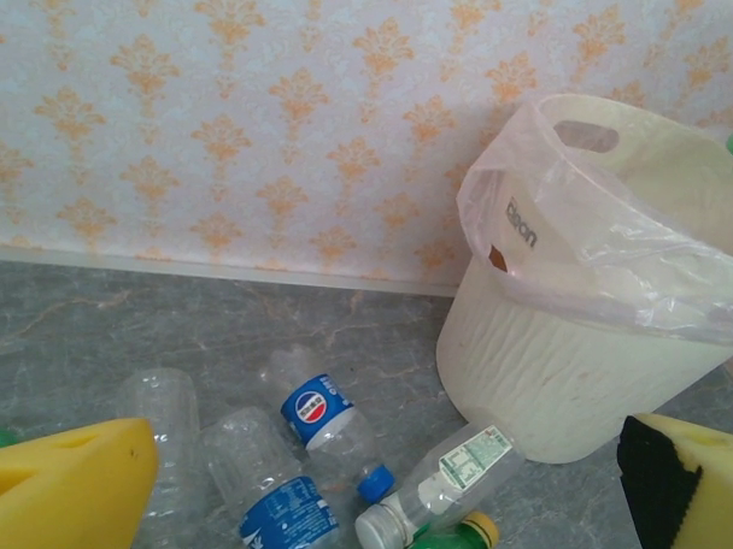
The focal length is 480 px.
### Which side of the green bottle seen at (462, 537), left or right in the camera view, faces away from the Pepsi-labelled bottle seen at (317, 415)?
right

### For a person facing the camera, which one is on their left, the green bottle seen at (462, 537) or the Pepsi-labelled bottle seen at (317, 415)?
the green bottle

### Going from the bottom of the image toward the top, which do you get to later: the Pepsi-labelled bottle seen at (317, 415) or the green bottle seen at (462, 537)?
the Pepsi-labelled bottle

